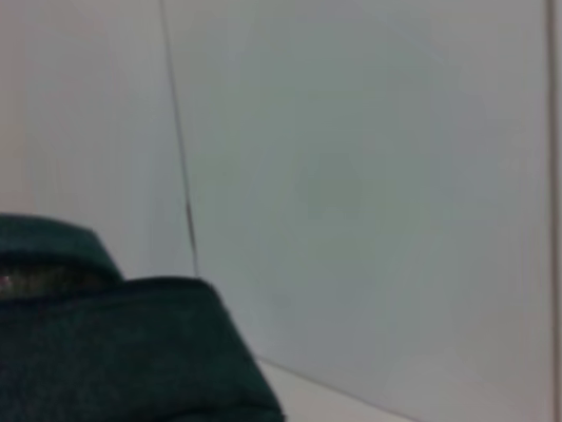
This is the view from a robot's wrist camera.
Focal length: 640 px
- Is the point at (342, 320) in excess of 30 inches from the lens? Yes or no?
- no
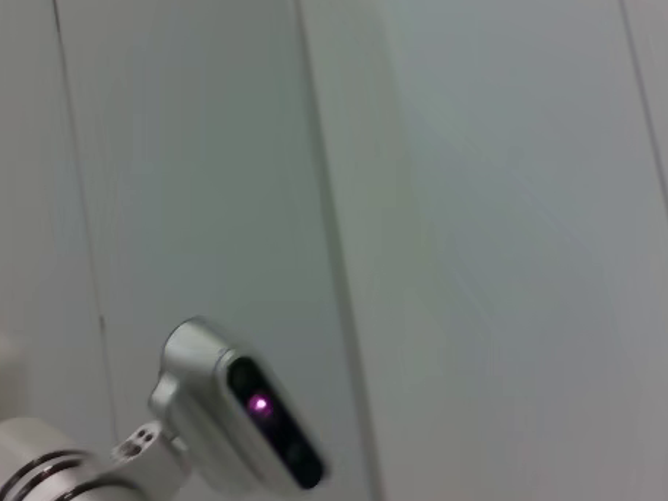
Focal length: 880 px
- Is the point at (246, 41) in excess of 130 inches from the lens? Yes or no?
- no
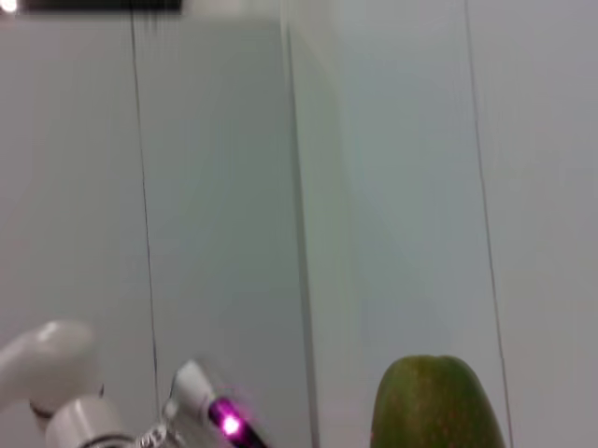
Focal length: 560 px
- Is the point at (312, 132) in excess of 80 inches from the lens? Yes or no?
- no
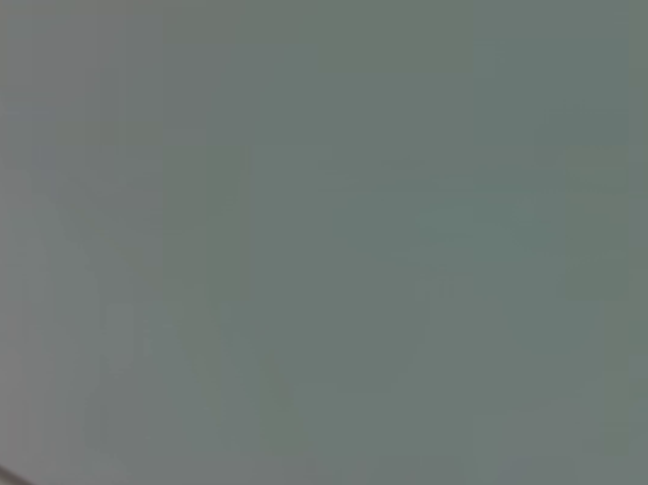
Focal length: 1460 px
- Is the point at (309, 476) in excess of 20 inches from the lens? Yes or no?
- no
